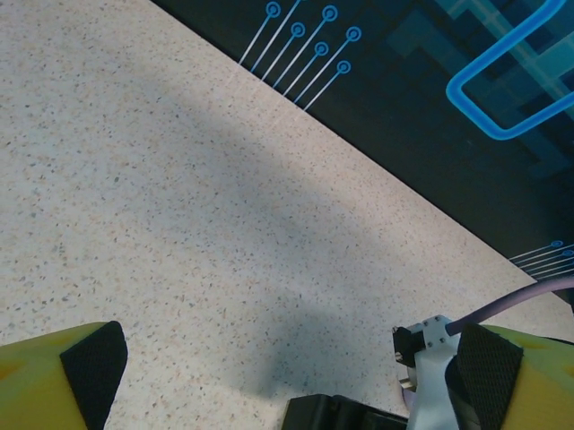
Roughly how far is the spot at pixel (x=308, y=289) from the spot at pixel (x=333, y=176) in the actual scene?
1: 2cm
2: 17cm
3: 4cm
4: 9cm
2
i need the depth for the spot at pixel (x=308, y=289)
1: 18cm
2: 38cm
2
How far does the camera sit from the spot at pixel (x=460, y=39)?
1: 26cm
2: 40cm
2
